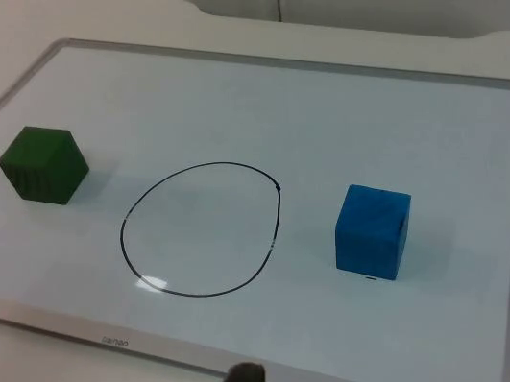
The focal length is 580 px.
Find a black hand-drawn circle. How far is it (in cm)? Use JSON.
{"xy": [202, 229], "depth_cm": 50.8}
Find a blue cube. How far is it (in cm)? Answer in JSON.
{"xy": [373, 231], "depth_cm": 42.2}
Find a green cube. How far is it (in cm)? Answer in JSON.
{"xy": [41, 163], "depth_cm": 51.1}
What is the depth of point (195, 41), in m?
0.72
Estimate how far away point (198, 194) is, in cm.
53.7
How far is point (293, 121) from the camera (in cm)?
59.5
